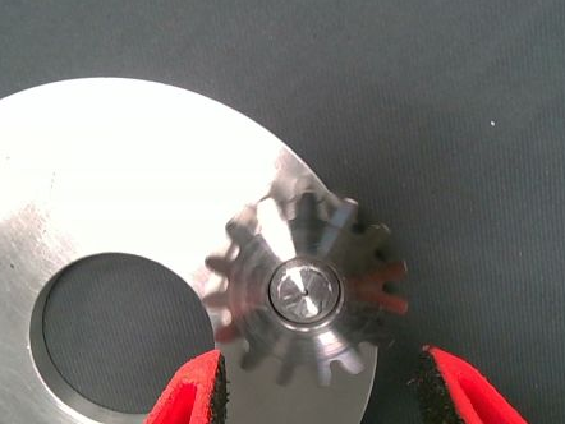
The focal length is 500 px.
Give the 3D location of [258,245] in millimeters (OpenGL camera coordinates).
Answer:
(-5, -7, -98)

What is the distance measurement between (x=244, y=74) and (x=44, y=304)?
8.2cm

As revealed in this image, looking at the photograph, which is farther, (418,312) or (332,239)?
(418,312)

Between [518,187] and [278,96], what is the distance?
0.07m

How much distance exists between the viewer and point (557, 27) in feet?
0.41

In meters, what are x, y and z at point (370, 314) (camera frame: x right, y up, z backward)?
(0.017, -0.020, -0.096)

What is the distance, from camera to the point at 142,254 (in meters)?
0.13

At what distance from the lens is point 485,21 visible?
125 millimetres

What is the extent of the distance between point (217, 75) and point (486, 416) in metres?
0.10

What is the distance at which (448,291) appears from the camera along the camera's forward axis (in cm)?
13.4

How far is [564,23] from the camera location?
0.12 meters

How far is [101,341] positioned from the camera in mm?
136

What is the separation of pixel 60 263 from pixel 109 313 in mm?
19

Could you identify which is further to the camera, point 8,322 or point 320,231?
point 8,322

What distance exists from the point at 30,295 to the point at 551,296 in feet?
0.46

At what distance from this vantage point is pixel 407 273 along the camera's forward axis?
13.3cm

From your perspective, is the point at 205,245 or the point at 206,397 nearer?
the point at 206,397

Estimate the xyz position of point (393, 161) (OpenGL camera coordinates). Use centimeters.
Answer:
(2.9, 1.3, -12.9)

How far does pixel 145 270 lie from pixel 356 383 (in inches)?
2.55

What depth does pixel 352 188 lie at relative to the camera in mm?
130

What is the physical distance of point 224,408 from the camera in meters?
0.09
